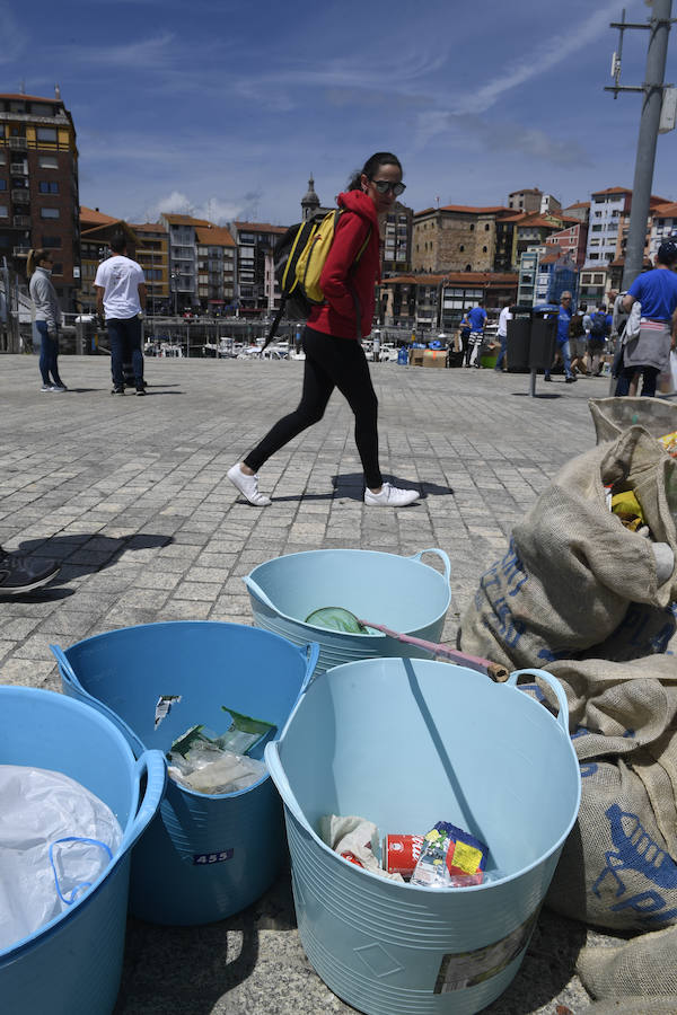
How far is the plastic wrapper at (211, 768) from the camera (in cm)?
166.5
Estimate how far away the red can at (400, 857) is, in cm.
169.8
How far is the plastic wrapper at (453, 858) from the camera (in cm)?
164.3
